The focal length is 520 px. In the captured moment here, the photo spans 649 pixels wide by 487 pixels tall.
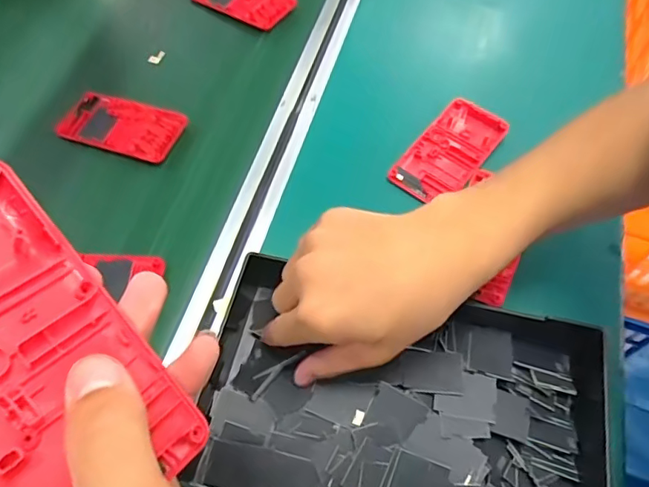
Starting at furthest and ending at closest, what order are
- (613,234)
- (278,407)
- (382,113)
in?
(382,113) → (613,234) → (278,407)

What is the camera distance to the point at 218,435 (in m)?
0.34

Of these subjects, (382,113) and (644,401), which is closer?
(644,401)

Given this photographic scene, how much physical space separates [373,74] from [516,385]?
1072mm

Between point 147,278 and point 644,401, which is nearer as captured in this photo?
point 147,278

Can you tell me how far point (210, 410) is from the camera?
0.35 metres

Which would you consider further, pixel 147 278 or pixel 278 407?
pixel 278 407

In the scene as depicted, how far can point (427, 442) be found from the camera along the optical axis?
0.34 m

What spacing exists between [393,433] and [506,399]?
82 mm

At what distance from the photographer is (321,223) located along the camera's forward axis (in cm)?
33.5

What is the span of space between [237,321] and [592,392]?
0.851 ft

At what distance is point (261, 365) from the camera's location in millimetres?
368

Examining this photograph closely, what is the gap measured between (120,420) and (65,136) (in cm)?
44.9

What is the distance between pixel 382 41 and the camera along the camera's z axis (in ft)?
4.03

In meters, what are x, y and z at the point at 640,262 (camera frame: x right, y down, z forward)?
(0.409, 0.024, 0.673)

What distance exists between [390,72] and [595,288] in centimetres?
103.1

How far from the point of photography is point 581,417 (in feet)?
1.19

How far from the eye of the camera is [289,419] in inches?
13.63

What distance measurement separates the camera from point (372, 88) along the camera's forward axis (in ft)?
4.34

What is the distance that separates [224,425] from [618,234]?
35.6cm

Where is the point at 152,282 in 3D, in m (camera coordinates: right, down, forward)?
(-0.062, 0.014, 0.189)

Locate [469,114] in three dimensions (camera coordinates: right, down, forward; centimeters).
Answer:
(14.4, -12.8, 51.6)

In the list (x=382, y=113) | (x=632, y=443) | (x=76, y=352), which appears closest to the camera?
(x=76, y=352)
